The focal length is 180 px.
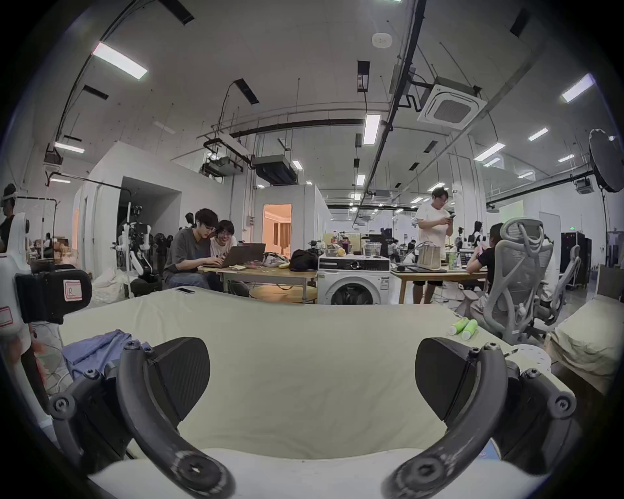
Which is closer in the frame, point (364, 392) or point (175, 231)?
point (364, 392)

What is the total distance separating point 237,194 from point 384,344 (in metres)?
6.594

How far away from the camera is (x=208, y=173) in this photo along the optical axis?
17.827 ft

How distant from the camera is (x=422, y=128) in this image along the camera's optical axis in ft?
15.997

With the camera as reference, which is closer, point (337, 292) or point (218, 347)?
point (218, 347)

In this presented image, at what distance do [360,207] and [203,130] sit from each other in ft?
24.123

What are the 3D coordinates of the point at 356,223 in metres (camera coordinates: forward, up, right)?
(8.439, 1.224, 2.097)

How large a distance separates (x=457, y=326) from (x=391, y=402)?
0.544 m

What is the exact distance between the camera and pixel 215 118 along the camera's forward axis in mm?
4712

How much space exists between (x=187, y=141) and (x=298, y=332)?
7.949 meters

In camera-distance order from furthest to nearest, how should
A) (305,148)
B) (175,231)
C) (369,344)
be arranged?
(305,148) > (175,231) > (369,344)

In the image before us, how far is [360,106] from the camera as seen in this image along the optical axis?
4.197m

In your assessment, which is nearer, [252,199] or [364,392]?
[364,392]

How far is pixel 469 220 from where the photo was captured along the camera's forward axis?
4.607 m

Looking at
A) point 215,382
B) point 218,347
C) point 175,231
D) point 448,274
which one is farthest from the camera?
point 175,231

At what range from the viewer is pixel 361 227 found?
844.7 centimetres

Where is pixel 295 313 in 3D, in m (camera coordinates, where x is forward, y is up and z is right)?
(0.995, -0.354, -0.090)

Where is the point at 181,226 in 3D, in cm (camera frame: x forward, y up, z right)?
(422.0, 62.5, -356.0)

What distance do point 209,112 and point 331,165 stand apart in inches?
229.82

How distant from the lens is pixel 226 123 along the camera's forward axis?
5.002 meters

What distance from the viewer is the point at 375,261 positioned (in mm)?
1405

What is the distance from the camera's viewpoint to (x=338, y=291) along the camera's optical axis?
146.7cm

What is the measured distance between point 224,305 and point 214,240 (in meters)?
1.018
